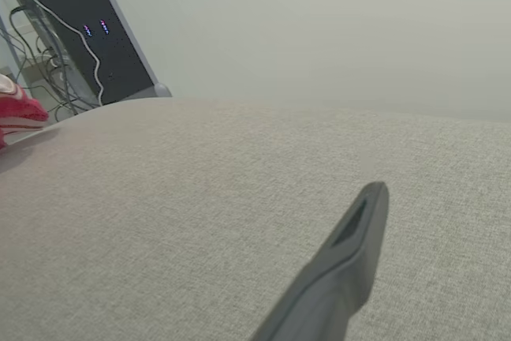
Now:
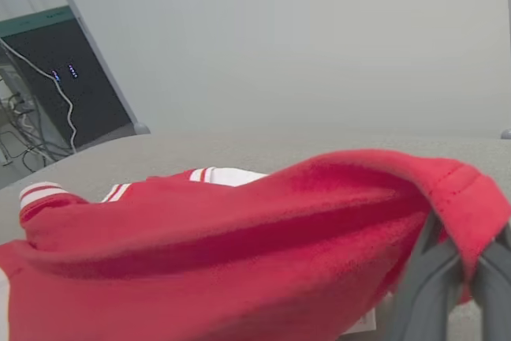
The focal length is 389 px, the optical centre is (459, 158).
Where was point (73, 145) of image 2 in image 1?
[101, 103]
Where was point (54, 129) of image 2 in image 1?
[86, 85]
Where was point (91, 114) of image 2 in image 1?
[122, 71]
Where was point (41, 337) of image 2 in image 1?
out of view
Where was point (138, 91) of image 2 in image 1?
[157, 50]
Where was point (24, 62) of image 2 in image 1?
[52, 16]
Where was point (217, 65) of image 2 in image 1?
[236, 24]
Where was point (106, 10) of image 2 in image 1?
out of view
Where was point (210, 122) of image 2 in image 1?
[231, 86]
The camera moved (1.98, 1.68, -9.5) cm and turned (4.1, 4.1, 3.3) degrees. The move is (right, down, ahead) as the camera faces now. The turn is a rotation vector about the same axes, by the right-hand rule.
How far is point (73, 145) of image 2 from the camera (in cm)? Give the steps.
Match in image 1: (101, 103)
Lens distortion: too large to triangulate
Depth by eye: about 153.5 cm
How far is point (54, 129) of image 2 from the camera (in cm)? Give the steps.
Match in image 1: (86, 85)
Lens distortion: too large to triangulate
Depth by eye: about 148.4 cm
